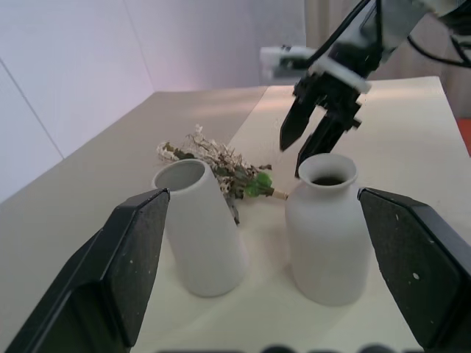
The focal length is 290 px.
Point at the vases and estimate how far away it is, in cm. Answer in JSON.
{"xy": [195, 228], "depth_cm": 25.3}
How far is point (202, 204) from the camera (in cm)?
24.7
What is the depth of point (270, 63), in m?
0.299
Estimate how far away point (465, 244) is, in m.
0.063
